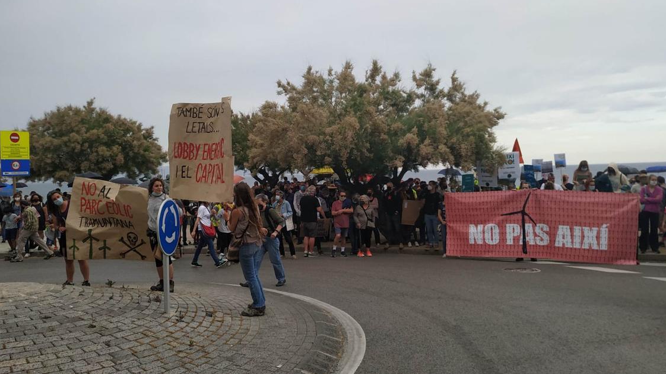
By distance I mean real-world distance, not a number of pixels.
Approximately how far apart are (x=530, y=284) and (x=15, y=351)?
7.56 metres

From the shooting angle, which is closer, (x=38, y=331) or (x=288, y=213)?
(x=38, y=331)

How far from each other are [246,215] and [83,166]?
28.0 metres

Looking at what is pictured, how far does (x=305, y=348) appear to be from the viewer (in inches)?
201

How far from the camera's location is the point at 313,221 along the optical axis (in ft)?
44.5

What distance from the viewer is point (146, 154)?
109 feet

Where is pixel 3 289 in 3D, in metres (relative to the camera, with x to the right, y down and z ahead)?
(-3.79, 1.18, 5.48)

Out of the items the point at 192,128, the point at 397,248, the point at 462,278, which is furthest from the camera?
the point at 397,248

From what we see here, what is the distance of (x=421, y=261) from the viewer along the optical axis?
1186 centimetres

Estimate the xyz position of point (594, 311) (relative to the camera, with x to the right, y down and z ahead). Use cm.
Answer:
(350, 167, 649)

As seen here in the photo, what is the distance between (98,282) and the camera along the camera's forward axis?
9502 mm

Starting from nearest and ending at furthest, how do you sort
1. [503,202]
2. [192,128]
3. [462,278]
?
[192,128] → [462,278] → [503,202]

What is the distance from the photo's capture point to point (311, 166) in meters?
15.3

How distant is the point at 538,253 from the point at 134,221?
9150 millimetres

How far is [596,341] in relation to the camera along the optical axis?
5254 millimetres

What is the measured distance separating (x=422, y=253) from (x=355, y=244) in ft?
6.34

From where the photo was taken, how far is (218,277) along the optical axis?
10.1 meters

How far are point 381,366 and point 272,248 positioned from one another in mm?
4211

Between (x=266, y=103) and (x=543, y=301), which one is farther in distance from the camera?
(x=266, y=103)

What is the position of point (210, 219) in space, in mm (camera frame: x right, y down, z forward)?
(-3066, 801, 11991)

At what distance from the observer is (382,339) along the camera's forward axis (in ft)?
18.0

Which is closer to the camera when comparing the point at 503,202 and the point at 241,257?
the point at 241,257

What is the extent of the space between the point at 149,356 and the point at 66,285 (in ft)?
7.96
